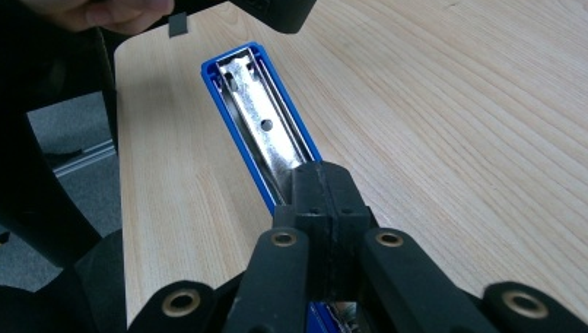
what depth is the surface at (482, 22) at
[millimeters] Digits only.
249
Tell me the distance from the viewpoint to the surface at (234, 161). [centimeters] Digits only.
20.5
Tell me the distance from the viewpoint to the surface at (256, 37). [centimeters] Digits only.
29.8
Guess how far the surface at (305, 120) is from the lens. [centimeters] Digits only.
21.6
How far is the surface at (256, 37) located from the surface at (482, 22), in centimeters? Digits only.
19.0
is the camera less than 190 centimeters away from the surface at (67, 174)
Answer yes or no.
Yes.
